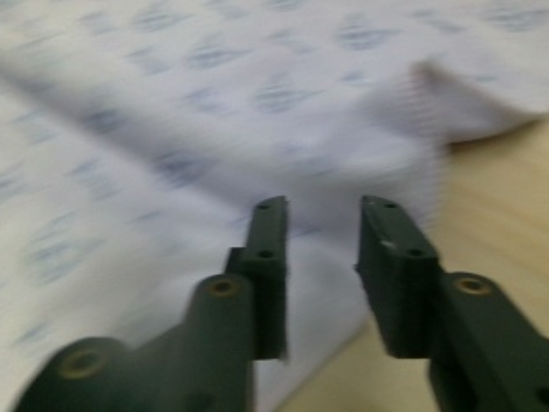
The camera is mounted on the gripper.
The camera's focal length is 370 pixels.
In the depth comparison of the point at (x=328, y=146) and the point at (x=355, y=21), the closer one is the point at (x=328, y=146).
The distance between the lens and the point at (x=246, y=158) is 164 mm.
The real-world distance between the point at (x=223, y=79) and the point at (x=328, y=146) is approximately 72 mm.
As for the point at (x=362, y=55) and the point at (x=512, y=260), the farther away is the point at (x=362, y=55).
